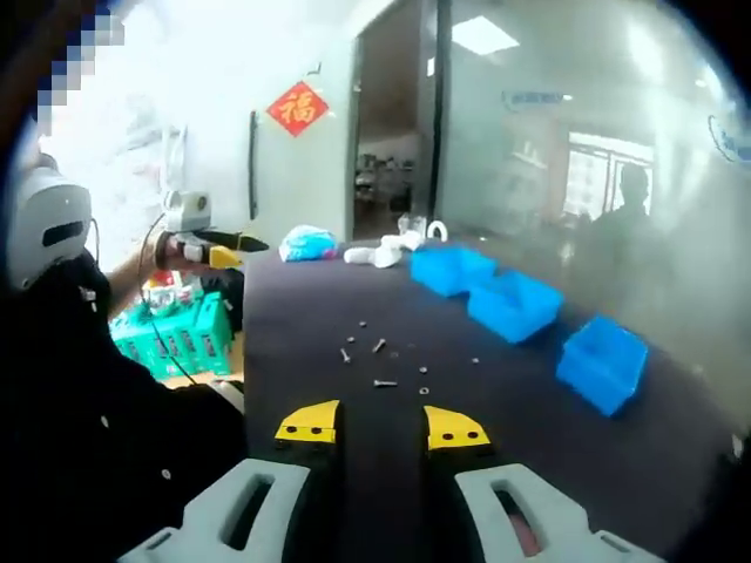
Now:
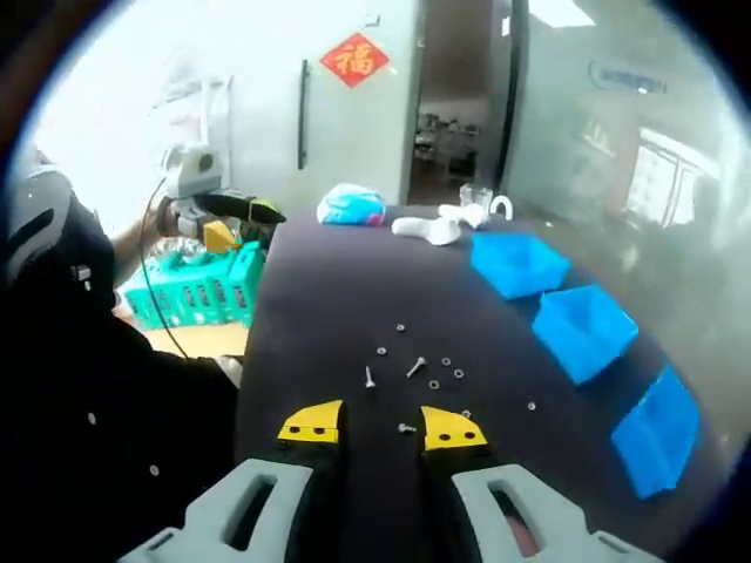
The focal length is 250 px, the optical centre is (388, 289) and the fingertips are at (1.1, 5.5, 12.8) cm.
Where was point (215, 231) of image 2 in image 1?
[222, 252]
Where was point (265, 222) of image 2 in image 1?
[250, 251]
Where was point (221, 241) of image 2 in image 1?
[228, 260]
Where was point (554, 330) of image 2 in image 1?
[487, 309]
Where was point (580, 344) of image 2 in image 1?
[512, 316]
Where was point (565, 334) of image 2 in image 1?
[497, 311]
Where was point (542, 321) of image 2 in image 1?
[475, 305]
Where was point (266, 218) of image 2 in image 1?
[253, 247]
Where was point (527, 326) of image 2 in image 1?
[464, 312]
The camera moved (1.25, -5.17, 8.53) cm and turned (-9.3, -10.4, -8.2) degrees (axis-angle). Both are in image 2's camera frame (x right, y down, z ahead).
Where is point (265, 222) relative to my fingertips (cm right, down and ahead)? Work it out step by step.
In image 1: (250, 251)
Lens distortion: too large to triangulate
Depth ≈ 28.1 cm
Right of the camera ≈ -15.6 cm
Down from the camera ≈ -8.6 cm
Offset = (right, down, depth) − fingertips = (-15.6, -8.6, 28.1) − (1.1, 5.5, 12.8) = (-16.7, -14.1, 15.3) cm
Between the fingers? no
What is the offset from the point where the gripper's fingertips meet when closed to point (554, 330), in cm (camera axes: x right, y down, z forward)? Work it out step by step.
In image 1: (487, 309)
Lens distortion: too large to triangulate
Depth ≈ 25.6 cm
Right of the camera ≈ 20.5 cm
Down from the camera ≈ 5.0 cm
Offset = (right, down, depth) − fingertips = (20.5, 5.0, 25.6) − (1.1, 5.5, 12.8) = (19.4, -0.5, 12.8) cm
Between the fingers? no
